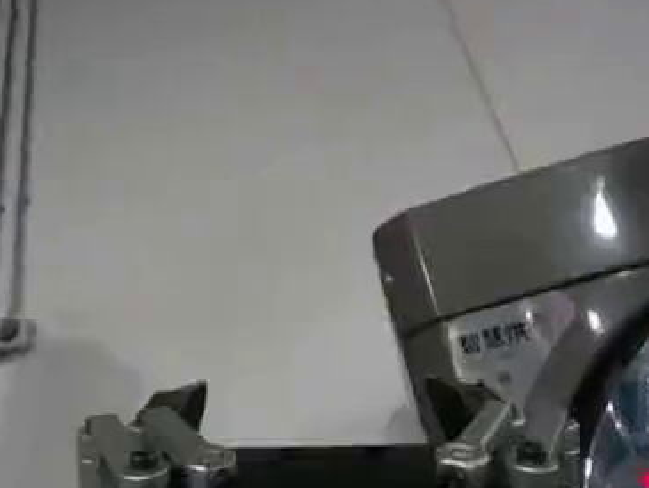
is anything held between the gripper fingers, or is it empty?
empty

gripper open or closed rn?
It's open, with the two fingers spread well apart.

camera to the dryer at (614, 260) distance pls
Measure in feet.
1.9 feet

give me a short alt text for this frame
Wrist view of a grey front-loading laundry machine by a pale wall

